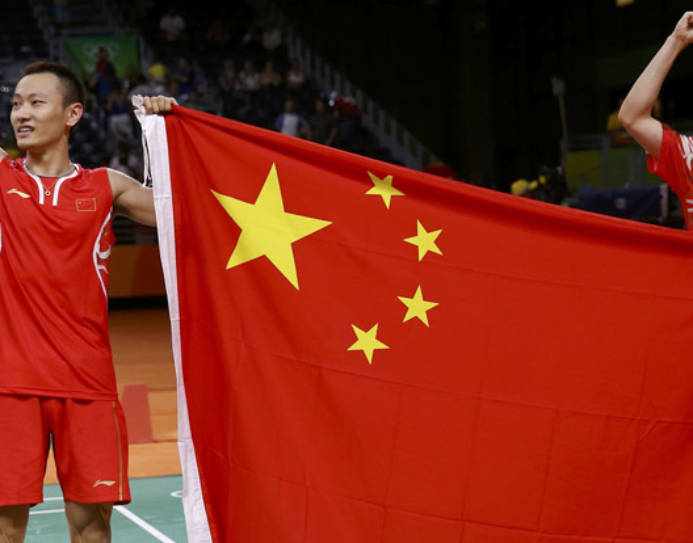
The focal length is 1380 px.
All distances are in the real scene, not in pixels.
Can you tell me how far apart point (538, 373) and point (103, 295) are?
1497 millimetres

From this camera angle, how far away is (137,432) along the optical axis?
10.5 m

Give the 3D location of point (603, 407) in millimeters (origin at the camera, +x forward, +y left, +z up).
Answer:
(4719, -886, -469)

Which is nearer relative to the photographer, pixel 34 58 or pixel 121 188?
pixel 121 188

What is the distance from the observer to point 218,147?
4.77m

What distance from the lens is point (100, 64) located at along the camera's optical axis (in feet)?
86.8

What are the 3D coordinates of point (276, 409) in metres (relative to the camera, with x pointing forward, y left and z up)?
(4.65, 0.24, -0.47)

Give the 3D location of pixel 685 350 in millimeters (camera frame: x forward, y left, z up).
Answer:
(4763, -1186, -277)

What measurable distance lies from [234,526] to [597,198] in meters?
15.2

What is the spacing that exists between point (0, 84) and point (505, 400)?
24.7 m

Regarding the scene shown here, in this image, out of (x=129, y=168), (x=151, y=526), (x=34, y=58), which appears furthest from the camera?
(x=34, y=58)

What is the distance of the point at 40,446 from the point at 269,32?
2687 cm

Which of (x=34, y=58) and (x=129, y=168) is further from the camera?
(x=34, y=58)

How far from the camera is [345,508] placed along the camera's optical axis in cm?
462

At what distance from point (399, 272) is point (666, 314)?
0.95 metres

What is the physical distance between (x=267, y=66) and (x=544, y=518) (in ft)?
80.7

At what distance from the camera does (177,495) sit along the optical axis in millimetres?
8807

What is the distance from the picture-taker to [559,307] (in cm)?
475

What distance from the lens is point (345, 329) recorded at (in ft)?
15.4

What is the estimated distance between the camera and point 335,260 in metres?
4.74

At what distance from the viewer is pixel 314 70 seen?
30454mm

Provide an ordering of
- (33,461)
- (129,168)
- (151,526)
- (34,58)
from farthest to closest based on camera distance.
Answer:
(34,58) > (129,168) > (151,526) > (33,461)
